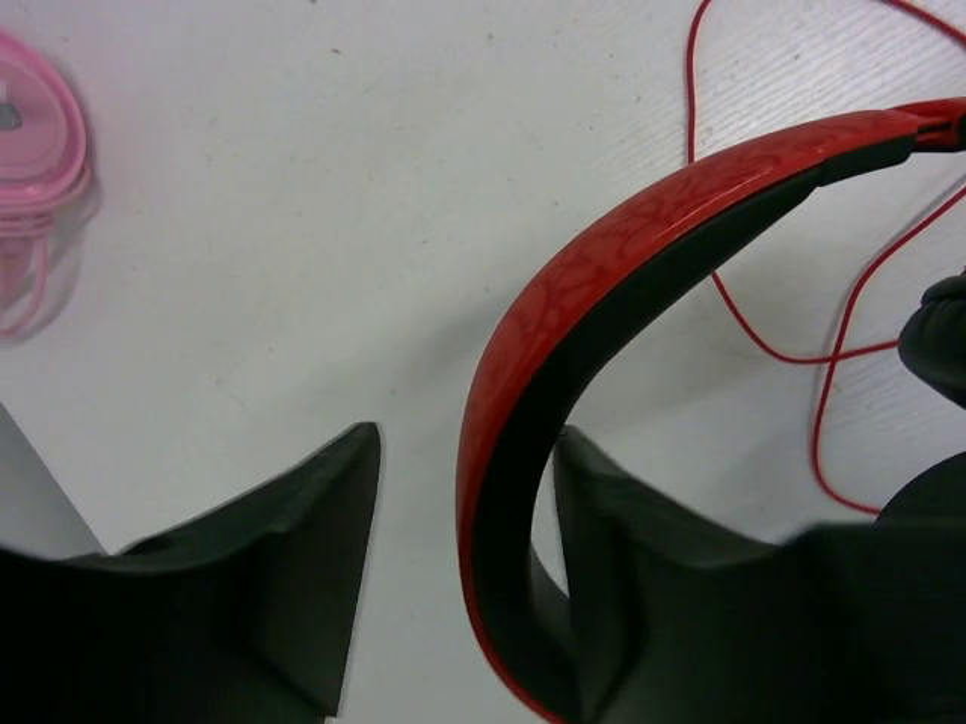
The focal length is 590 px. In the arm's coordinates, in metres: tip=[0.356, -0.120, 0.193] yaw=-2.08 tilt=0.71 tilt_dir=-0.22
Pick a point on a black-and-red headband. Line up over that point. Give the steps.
Black-and-red headband: at (604, 272)
Spot straight below the gripper: (557, 331)
Offset right in the picture ≈ 0.036 m
Offset up in the picture ≈ 0.042 m
Picture right, in the arm's axes = (cos(yaw), sin(yaw)) = (cos(-2.08), sin(-2.08)) = (-0.487, -0.873)
Picture up, in the arm's axes = (-sin(yaw), cos(yaw)) = (0.873, -0.487)
Move = offset right × picture right + offset up × picture up = 0.036 × (-0.487, -0.873) + 0.042 × (0.873, -0.487) = (0.019, -0.052) m
New position = tip + move = (0.356, -0.120) + (0.019, -0.052) = (0.375, -0.172) m
Distance to move = √(0.019² + (-0.052)²) = 0.055 m
Lined up before the move (within 0.02 m)? 0.055 ≥ 0.02, so no
